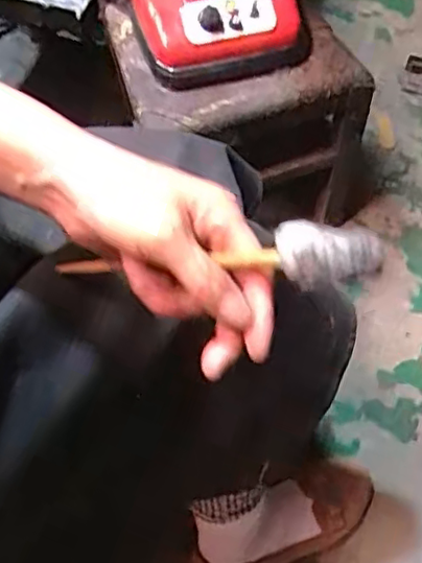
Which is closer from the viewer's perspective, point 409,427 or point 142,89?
point 142,89

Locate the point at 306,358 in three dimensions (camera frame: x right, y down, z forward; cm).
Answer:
(8.2, 6.6, 55.6)

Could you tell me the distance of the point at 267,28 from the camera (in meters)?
0.73

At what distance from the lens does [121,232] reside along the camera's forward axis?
1.073 feet

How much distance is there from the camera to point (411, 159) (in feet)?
3.36

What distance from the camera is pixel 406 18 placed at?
116.5cm

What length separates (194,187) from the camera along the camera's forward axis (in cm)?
33.6

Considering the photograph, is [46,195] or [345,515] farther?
[345,515]

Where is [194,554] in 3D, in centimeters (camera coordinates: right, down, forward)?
(-1.8, 30.4, 74.1)

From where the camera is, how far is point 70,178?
1.113 ft

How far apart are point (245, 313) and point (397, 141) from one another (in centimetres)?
79.7

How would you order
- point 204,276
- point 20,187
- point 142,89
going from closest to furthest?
point 204,276
point 20,187
point 142,89

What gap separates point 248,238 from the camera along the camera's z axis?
13.29 inches

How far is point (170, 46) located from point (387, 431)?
0.55m

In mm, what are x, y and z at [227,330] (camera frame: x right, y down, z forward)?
(9, 26, 346)

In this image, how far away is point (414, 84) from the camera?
3.568 feet

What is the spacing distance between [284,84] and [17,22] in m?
0.39

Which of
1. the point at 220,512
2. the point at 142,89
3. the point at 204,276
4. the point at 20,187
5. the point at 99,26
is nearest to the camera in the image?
the point at 204,276

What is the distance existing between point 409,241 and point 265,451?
497 millimetres

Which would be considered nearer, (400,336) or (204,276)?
(204,276)

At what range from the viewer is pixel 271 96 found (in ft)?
2.43

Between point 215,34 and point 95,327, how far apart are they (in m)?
0.42

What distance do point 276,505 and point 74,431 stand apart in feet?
0.92
